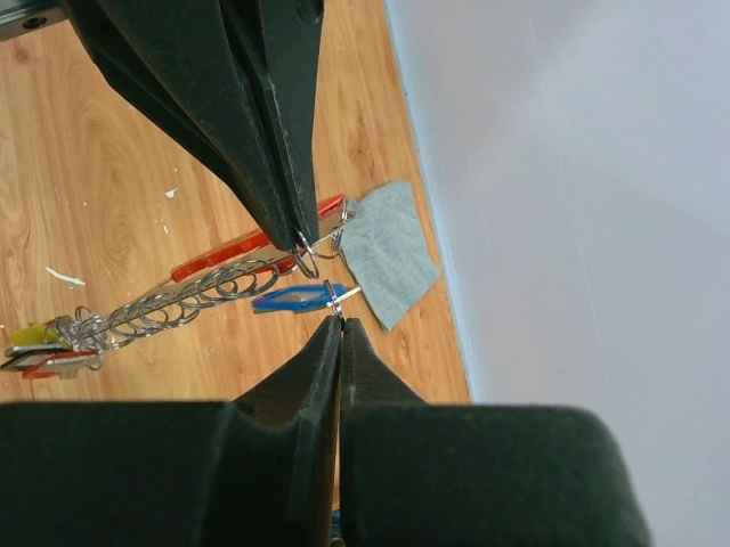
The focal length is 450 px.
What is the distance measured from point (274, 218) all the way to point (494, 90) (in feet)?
2.34

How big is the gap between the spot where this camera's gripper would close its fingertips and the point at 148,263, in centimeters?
37.4

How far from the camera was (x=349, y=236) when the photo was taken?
2.120 ft

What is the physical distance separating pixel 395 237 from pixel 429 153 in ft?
0.73

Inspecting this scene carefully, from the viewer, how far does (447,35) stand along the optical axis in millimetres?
776

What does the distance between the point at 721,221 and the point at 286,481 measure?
2.302ft

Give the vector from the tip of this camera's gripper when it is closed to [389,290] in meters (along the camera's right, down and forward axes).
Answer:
(0.050, 0.010, 0.544)

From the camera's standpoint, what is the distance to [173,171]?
49.0cm

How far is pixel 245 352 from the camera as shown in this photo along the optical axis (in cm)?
51.8

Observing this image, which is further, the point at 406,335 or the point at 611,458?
the point at 406,335

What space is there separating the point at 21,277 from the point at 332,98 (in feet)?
1.59

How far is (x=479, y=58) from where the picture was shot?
2.444 feet

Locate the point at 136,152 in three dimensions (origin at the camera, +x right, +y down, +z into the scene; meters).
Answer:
(-0.237, -0.125, 0.464)

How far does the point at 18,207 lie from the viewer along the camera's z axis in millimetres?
384

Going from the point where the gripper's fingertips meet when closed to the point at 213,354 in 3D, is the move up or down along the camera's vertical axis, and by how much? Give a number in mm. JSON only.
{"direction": "down", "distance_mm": 74}

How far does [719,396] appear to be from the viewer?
59.2cm

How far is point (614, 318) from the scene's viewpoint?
2.187 ft

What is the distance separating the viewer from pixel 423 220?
80.9 cm

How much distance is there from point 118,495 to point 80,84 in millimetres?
522

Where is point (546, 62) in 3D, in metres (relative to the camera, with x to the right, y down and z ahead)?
(0.285, -0.321, 0.676)

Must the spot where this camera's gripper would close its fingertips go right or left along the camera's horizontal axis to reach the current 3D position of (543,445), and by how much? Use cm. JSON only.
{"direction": "right", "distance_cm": 2.0}

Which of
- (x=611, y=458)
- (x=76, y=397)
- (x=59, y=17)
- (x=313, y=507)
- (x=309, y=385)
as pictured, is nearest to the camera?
(x=611, y=458)

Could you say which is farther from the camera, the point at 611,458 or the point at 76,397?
the point at 76,397

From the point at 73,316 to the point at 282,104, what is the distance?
1.274 feet

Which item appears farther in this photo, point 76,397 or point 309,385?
point 76,397

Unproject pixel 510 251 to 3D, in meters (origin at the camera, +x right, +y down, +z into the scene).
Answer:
(0.255, -0.033, 0.760)

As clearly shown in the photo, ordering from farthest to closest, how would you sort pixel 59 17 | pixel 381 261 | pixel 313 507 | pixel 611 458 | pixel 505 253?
1. pixel 505 253
2. pixel 381 261
3. pixel 59 17
4. pixel 313 507
5. pixel 611 458
